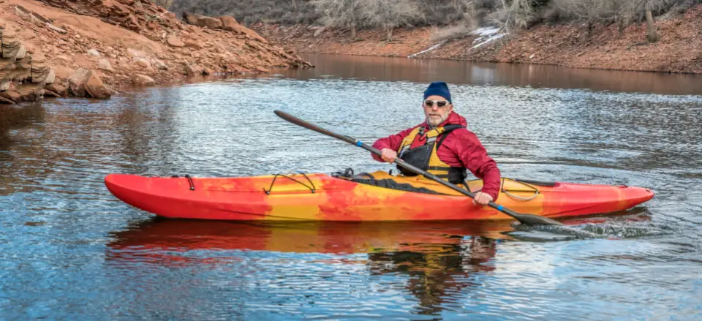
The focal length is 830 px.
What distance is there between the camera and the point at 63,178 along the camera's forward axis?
924 centimetres

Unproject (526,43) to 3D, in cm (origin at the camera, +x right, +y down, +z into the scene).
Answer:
(896, -596, 4250)

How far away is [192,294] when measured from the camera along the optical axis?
5.63 m

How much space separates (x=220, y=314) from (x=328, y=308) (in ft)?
2.28

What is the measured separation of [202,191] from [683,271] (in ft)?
13.4

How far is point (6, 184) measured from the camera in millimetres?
8703

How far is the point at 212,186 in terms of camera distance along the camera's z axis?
24.7 feet

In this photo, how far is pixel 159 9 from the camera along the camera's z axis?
2997 cm

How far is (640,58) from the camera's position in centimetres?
3453

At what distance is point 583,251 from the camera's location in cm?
706

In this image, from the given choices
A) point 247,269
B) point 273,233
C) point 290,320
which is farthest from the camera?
point 273,233

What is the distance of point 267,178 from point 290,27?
5337cm

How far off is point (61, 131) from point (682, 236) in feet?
29.8

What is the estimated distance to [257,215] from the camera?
299 inches

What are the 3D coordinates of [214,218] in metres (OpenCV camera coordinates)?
(-1.24, 0.53, 7.59)

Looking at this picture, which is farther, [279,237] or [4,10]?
[4,10]

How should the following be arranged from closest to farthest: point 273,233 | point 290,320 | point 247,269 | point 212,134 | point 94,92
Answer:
point 290,320 → point 247,269 → point 273,233 → point 212,134 → point 94,92

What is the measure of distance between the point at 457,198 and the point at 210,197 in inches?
90.4

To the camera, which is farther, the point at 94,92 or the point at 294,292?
the point at 94,92

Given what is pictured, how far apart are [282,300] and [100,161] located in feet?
18.5

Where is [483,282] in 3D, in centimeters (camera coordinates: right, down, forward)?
(97, 89, 609)

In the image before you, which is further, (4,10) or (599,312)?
(4,10)

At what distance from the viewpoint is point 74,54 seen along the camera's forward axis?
21.0 meters
